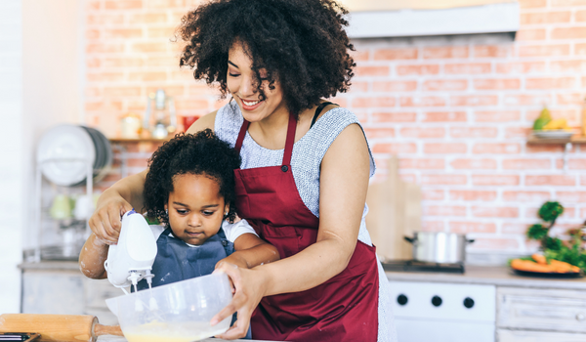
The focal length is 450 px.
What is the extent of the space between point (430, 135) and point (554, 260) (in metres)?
0.89

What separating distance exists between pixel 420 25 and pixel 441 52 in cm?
34

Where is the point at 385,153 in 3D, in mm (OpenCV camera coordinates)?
(533, -99, 2605)

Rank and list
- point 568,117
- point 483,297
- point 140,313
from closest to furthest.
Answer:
point 140,313 → point 483,297 → point 568,117

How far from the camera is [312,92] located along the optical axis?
1187mm

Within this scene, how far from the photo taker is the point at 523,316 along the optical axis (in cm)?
204

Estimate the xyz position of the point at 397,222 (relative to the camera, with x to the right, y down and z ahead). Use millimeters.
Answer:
(599, 292, 2570)

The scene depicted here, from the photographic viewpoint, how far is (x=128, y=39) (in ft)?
9.31

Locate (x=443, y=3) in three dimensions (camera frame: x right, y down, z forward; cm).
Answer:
(76, -85, 228)

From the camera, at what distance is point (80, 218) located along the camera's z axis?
96.2 inches

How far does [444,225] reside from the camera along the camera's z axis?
8.38 feet

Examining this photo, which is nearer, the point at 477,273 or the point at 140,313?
the point at 140,313

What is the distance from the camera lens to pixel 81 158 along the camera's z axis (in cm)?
239

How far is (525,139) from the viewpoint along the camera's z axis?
97.6 inches

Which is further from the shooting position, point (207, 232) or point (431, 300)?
point (431, 300)

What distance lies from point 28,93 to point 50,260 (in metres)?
0.89

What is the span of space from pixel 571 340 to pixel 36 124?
285 cm

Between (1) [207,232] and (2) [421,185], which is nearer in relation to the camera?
(1) [207,232]

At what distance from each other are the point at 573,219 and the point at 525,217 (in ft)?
0.78

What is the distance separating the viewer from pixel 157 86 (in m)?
2.80

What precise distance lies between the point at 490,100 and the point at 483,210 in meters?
0.62

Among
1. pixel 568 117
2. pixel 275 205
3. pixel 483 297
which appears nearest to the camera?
pixel 275 205

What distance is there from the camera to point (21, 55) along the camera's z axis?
7.66 ft
